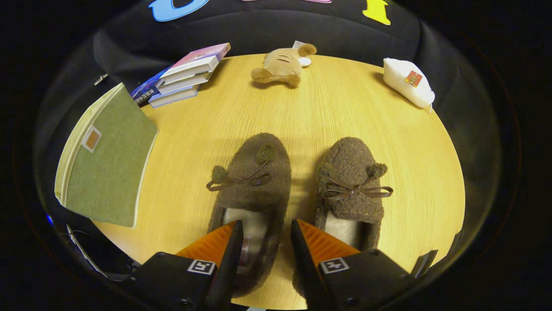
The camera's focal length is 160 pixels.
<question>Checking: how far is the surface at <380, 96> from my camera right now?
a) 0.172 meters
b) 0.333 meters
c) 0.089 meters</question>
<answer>b)</answer>
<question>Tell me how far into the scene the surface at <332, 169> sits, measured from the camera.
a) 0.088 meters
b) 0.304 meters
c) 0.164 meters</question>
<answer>c)</answer>
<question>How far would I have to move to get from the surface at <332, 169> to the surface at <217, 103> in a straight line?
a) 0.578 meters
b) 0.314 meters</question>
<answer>b)</answer>
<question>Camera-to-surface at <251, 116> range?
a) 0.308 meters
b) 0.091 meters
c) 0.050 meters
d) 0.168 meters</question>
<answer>a)</answer>
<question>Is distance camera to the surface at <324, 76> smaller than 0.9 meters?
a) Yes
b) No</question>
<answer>a)</answer>
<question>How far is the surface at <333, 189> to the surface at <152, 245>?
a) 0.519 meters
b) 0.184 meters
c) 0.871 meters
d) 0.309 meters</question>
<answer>d)</answer>
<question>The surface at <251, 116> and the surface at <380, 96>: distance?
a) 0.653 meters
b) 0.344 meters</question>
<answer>b)</answer>
